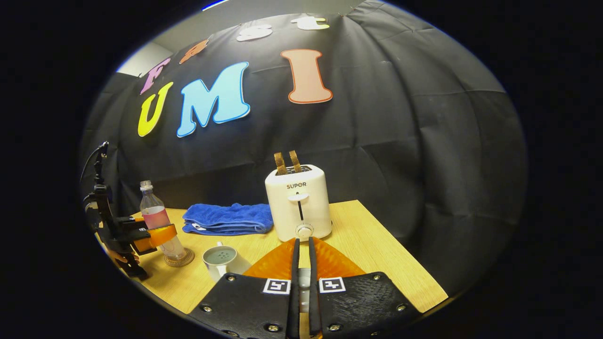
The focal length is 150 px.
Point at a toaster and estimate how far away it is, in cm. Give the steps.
Pixel: (296, 182)
Opposite edges: (269, 203), (326, 193)
Apparent size = sqrt((326 - 269)**2 + (203 - 193)**2) = 58 px
Actual size ~ 11.6 cm
Distance from the camera = focal length * actual size / apparent size = 150 * 11.6 / 58 = 30.0 cm
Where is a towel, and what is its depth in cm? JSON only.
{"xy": [239, 219], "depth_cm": 37.5}
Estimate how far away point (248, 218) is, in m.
0.38
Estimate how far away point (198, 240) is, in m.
0.30
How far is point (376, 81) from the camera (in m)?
0.41
